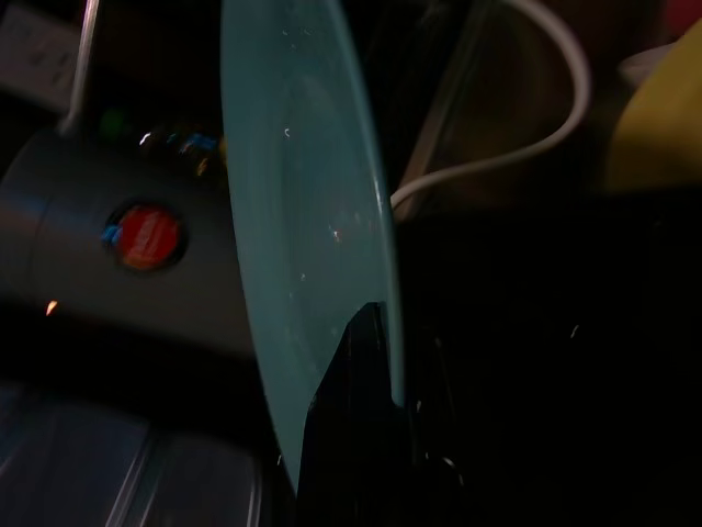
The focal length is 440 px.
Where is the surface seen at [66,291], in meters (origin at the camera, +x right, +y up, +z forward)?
(-0.186, -0.016, 0.281)

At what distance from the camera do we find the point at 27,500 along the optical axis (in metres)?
0.31

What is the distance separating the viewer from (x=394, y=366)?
73 mm

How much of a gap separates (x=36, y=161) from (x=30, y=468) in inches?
9.01

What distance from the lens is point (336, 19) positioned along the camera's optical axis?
0.07m

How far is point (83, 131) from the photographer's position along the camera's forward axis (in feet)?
0.92

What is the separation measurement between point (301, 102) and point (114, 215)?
181mm

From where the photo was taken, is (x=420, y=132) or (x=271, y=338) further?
(x=420, y=132)

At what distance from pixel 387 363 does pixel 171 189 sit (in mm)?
255

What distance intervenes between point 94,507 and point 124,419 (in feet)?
0.28

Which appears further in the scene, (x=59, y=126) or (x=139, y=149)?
(x=139, y=149)

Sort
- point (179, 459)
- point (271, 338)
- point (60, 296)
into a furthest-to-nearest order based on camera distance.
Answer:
point (179, 459), point (60, 296), point (271, 338)

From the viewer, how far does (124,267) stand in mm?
277

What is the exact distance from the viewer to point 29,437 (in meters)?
0.34

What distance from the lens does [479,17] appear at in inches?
17.32

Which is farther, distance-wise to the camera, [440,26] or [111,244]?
[440,26]

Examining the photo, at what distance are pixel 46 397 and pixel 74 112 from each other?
0.826ft

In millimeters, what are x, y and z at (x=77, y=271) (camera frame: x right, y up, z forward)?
(-174, -3, 273)

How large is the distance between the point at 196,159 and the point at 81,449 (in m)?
0.28

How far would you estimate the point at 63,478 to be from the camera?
1.077ft

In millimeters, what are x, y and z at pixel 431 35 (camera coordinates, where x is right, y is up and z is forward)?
(87, 258, 486)

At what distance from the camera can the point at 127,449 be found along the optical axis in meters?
0.36

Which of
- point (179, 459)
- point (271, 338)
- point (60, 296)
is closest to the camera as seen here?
point (271, 338)
